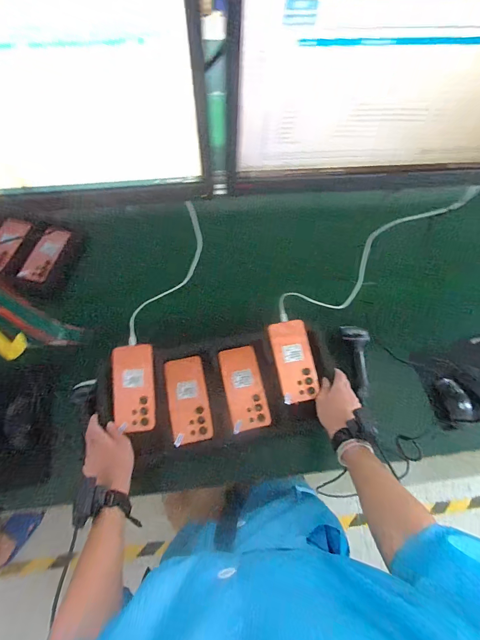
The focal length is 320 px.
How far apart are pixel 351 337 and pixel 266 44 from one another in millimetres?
592

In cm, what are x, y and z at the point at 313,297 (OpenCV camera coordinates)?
(15.6, -4.7, 67.7)

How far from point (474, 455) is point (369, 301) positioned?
39.67 inches

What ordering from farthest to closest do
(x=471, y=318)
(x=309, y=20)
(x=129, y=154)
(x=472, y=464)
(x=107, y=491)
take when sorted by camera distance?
(x=472, y=464), (x=471, y=318), (x=129, y=154), (x=107, y=491), (x=309, y=20)

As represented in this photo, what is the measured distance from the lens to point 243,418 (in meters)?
0.639

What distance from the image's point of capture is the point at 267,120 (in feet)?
1.093

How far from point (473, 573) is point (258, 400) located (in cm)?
42.9

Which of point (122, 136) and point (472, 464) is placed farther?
point (472, 464)

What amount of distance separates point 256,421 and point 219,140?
1.619 ft

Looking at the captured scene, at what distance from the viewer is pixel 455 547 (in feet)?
0.920

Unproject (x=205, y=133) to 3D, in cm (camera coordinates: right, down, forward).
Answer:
(-3.7, -19.8, 34.2)

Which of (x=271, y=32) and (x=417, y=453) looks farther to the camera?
(x=417, y=453)

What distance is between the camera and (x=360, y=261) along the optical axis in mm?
643

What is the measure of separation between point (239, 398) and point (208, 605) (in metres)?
0.372

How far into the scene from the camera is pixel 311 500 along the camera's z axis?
58.7cm

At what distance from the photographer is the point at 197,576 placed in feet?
1.090

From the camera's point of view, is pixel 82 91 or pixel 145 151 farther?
pixel 145 151

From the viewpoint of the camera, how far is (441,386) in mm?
749

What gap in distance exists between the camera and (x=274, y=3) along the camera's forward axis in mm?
242

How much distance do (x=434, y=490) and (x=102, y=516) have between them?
54.36 inches

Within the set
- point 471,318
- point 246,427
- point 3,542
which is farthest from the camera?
point 3,542

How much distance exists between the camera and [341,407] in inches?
23.82

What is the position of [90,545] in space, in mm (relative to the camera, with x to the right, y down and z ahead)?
(-213, 321, 458)
